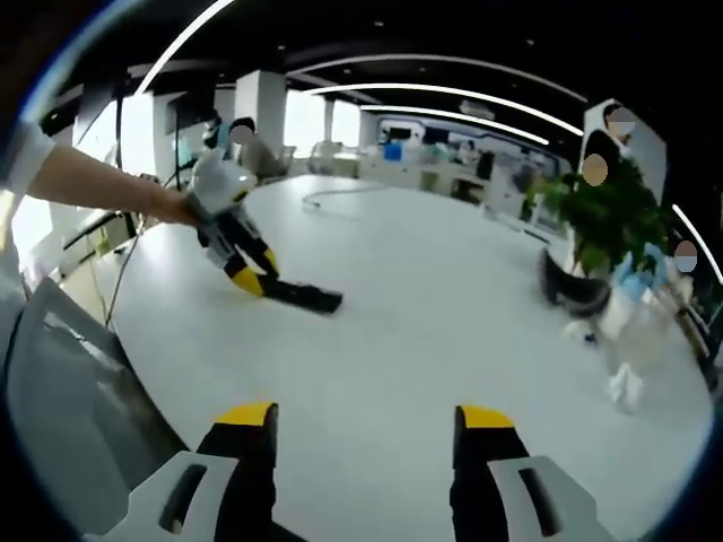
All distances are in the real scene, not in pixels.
The segment joining the spot at (453,287) and the spot at (189,258) has a length of 508 millimeters.
The depth at the spot at (175,278) is 334 millimeters.
The range from the camera to the spot at (325,162) is 2602 millimeters.
The distance from the spot at (470,178) to the spot at (185,238) is 2922 millimeters.
From the look of it, the spot at (453,287) is 369 millimeters from the camera.
The actual distance between the spot at (175,278) and the spot at (325,162) is close to 2749 millimeters.
